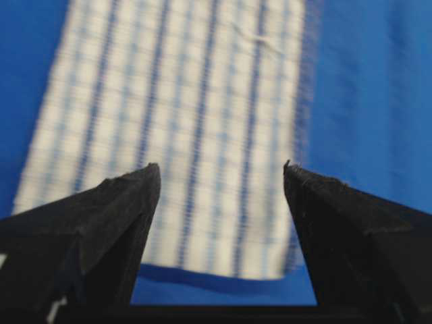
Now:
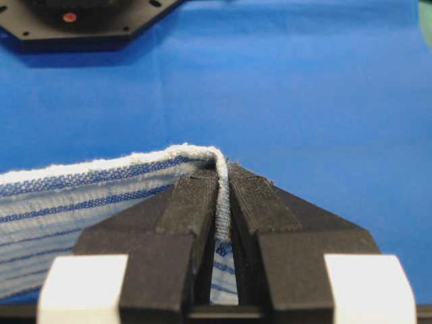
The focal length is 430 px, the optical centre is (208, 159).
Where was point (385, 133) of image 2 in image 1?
out of view
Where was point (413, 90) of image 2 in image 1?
out of view
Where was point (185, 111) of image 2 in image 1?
out of view
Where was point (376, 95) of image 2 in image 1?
out of view
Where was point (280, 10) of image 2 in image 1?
out of view
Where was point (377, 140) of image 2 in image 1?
out of view
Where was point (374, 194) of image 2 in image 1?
out of view
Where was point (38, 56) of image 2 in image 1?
out of view
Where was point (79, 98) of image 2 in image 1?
out of view
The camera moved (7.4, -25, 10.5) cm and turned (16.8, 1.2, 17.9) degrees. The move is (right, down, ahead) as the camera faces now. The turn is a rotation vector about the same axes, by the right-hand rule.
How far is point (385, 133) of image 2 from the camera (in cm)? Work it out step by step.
Same point in image 1: out of view, so can't triangulate
Depth ≈ 30.9 cm
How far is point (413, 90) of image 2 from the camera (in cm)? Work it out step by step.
Same point in image 1: out of view, so can't triangulate
Depth ≈ 33.0 cm
